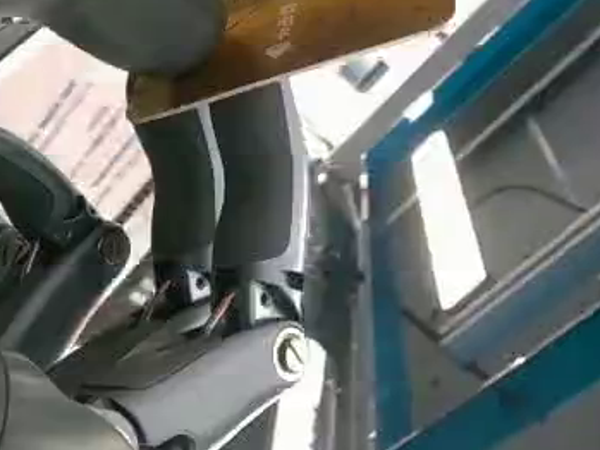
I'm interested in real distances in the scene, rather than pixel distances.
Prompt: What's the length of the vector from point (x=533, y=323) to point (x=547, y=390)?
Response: 0.29m

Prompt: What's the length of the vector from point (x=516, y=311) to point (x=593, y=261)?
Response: 0.29m

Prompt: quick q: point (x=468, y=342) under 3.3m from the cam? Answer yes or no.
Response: Yes

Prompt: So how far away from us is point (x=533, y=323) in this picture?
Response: The depth is 2.53m.

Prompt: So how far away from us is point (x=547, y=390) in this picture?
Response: 2.29m or so.

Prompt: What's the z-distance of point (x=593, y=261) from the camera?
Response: I'd say 2.38m.

